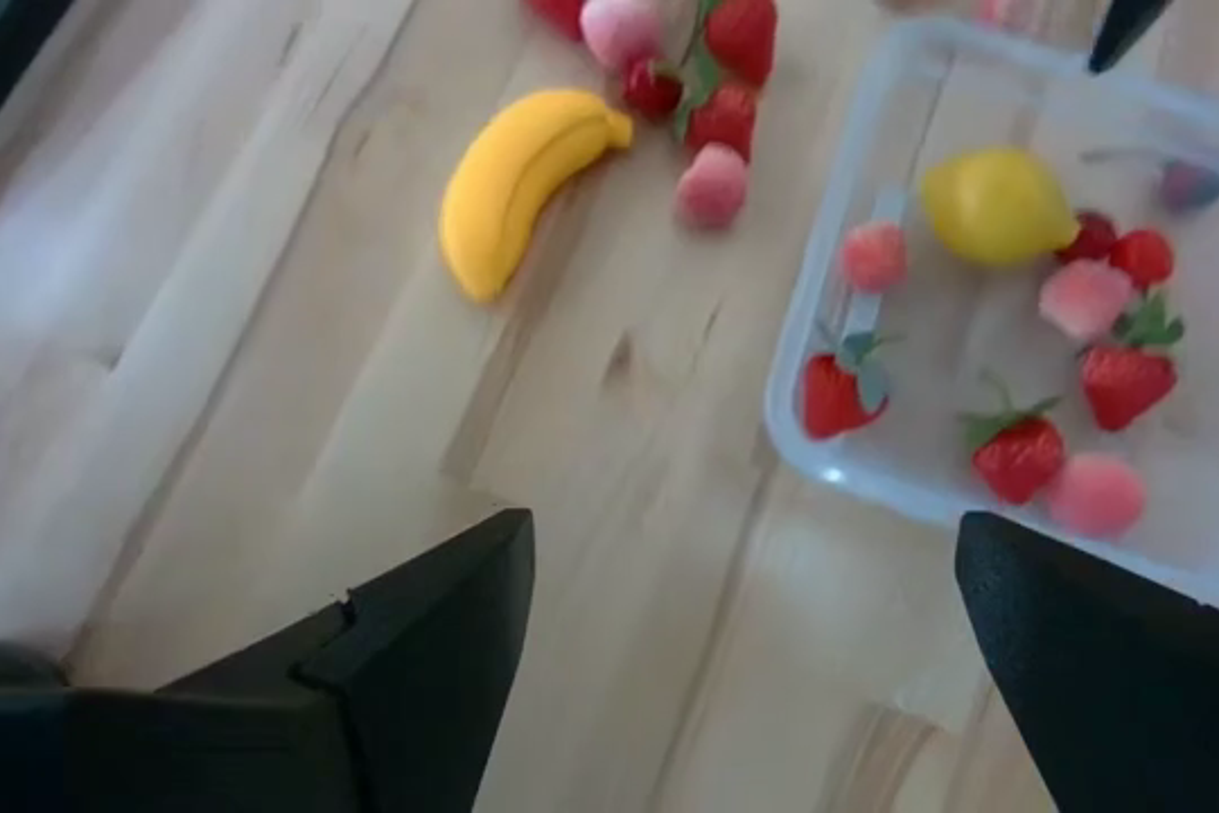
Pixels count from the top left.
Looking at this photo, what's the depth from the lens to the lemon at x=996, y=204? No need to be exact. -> 27cm.
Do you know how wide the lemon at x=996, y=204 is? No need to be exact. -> 5cm.
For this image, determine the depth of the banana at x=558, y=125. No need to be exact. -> 28cm.
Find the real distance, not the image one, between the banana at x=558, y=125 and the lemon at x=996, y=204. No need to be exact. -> 17cm.
